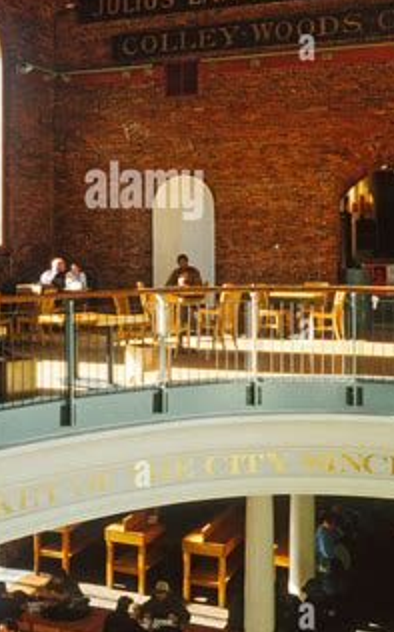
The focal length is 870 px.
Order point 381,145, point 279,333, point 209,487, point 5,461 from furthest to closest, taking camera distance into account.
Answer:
1. point 381,145
2. point 279,333
3. point 209,487
4. point 5,461

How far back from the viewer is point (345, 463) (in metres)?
8.77

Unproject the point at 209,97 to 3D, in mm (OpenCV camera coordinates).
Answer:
(194, -3573, 13986)

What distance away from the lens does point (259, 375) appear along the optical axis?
874 centimetres

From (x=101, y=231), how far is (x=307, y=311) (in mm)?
4475

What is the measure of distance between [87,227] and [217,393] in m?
7.03

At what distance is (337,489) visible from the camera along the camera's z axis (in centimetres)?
878

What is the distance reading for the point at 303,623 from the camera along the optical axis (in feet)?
38.2

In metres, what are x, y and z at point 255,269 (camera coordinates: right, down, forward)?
(0.92, -0.77, 13.98)

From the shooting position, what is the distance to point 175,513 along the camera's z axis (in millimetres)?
15021

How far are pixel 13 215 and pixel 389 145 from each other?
601 cm

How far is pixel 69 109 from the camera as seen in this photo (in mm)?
14817

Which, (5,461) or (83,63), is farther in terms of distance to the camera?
(83,63)

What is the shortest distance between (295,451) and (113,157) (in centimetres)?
750

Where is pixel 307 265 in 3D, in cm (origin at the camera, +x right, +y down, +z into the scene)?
(170, -82, 1366)

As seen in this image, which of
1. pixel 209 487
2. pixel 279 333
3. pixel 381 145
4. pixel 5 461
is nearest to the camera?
pixel 5 461

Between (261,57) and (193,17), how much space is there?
1.34 meters

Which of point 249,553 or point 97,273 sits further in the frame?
point 97,273

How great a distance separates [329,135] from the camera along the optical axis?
1345 cm

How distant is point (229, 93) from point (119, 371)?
6.35m

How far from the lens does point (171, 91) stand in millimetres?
14185

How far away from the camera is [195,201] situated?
14.3 m
